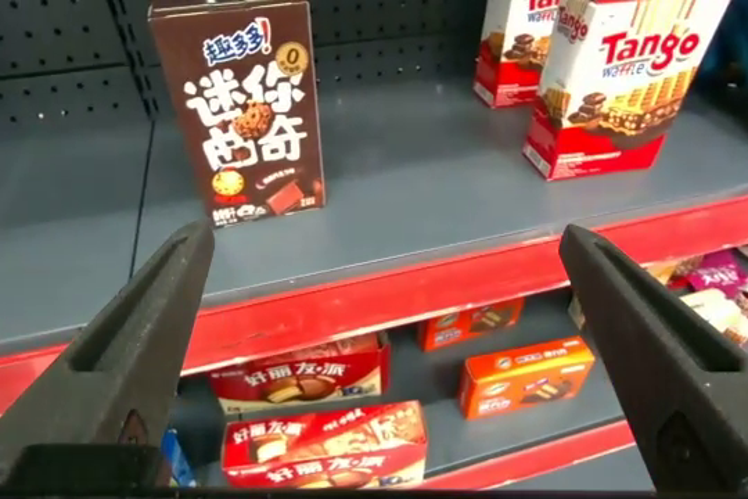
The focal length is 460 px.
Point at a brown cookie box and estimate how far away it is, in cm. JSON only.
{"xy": [237, 111], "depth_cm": 25.8}
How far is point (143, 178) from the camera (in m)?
0.368
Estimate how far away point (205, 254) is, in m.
0.118
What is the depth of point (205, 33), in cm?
23.2
